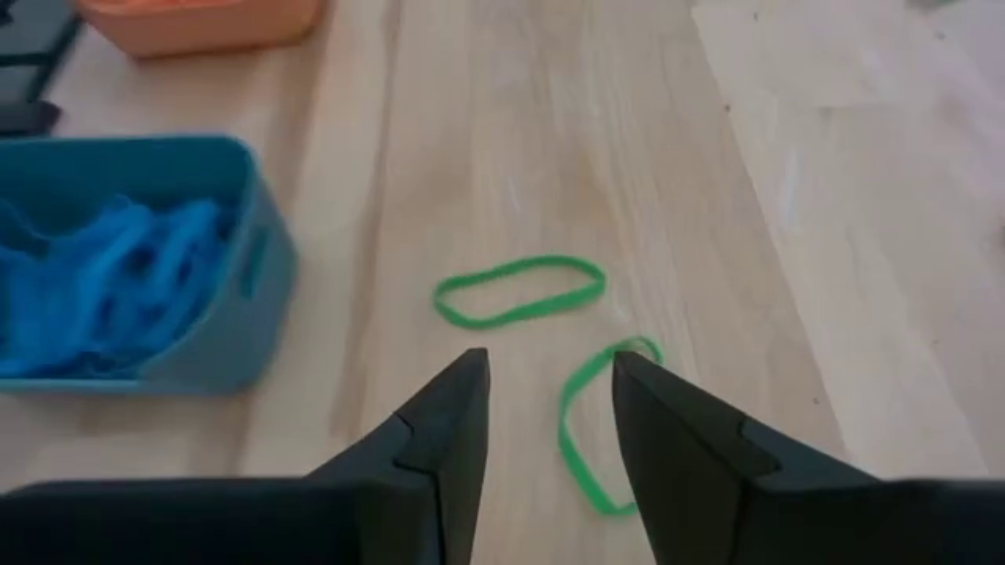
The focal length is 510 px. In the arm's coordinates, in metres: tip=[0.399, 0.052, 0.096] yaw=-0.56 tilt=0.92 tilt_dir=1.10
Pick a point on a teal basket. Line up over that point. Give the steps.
Teal basket: at (65, 174)
Spot straight below the gripper: (561, 471)
Offset right in the image ≈ -0.213 m
Offset up in the image ≈ 0.117 m
Image right, in the arm's axes = (cos(yaw), sin(yaw)) = (cos(-0.56), sin(-0.56)) = (0.847, -0.531)
Image up, in the arm's axes = (-sin(yaw), cos(yaw)) = (0.531, 0.847)
Move = offset right × image right + offset up × image up = -0.213 × (0.847, -0.531) + 0.117 × (0.531, 0.847) = (-0.118, 0.212) m
Goal = tip + move = (0.399, 0.052) + (-0.118, 0.212) = (0.281, 0.264) m
Length of the move = √((-0.118)² + 0.212²) = 0.243 m
Lined up before moving (within 0.02 m)? 0.243 ≥ 0.02, so no
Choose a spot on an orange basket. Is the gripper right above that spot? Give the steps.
Orange basket: at (154, 29)
Spot straight below the gripper: (561, 471)
Offset right in the image ≈ -0.236 m
Offset up in the image ≈ 0.257 m
Image right, in the arm's axes = (cos(yaw), sin(yaw)) = (cos(-0.56), sin(-0.56)) = (0.847, -0.531)
Image up, in the arm's axes = (-sin(yaw), cos(yaw)) = (0.531, 0.847)
Move = offset right × image right + offset up × image up = -0.236 × (0.847, -0.531) + 0.257 × (0.531, 0.847) = (-0.063, 0.343) m
Goal = tip + move = (0.399, 0.052) + (-0.063, 0.343) = (0.336, 0.395) m
Length of the move = √((-0.063)² + 0.343²) = 0.349 m
Lined up (within 0.02 m)? 0.349 ≥ 0.02, so no
